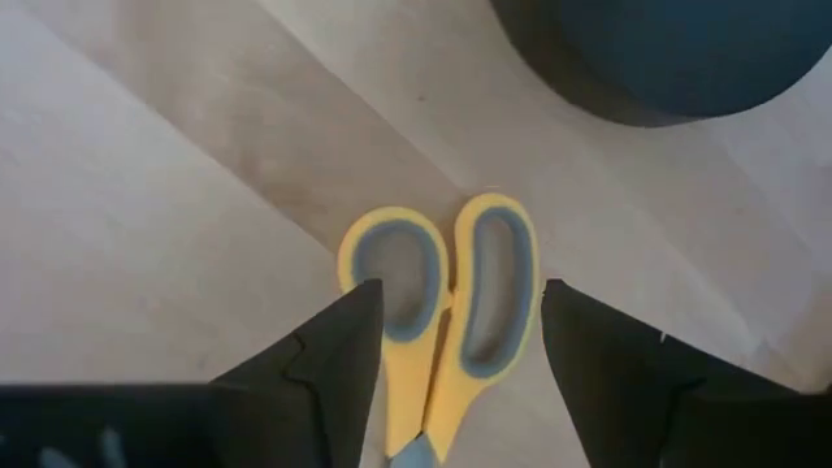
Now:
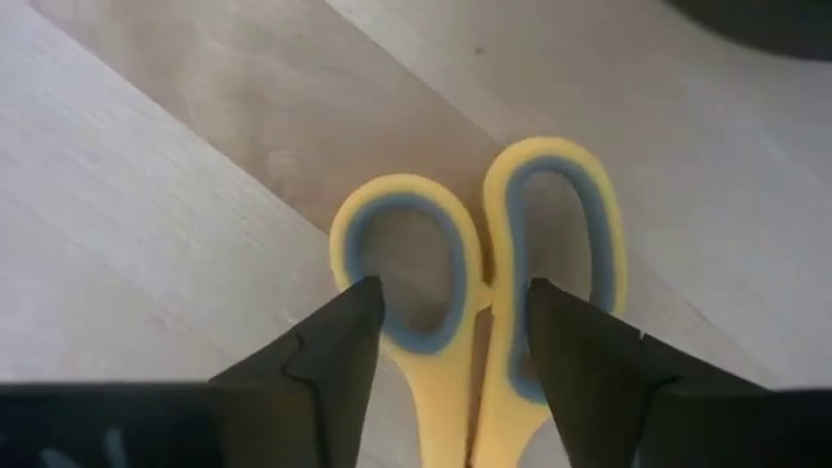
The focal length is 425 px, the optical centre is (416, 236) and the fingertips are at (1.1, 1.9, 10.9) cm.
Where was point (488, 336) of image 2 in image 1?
[446, 329]
